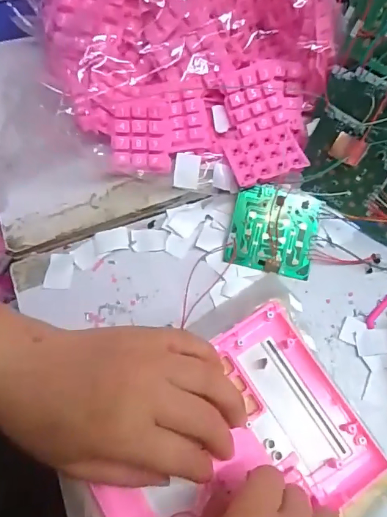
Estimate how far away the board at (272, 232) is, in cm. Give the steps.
Edges: (231, 220), (315, 239)
Real size ≈ 7.3 cm
Apparent size = √((315 − 231)² + (239 − 220)²) = 86 px
Focal length ≈ 420 px
Depth = focal length × real size / apparent size = 420 × 7.3 / 86 = 35.7 cm
